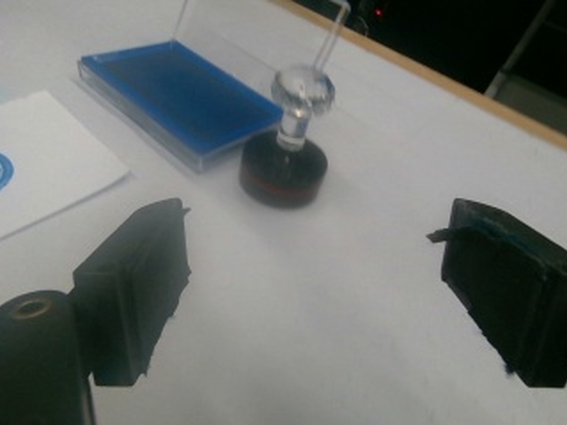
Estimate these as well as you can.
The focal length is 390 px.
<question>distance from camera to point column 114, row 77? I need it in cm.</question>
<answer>27.2</answer>
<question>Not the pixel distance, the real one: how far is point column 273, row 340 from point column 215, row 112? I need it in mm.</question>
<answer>164</answer>
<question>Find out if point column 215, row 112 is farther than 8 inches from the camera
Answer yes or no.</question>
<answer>Yes</answer>
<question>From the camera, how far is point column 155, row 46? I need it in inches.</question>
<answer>12.4</answer>
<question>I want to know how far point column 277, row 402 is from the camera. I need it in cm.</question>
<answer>15.4</answer>
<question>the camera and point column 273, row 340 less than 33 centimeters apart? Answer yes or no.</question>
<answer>Yes</answer>
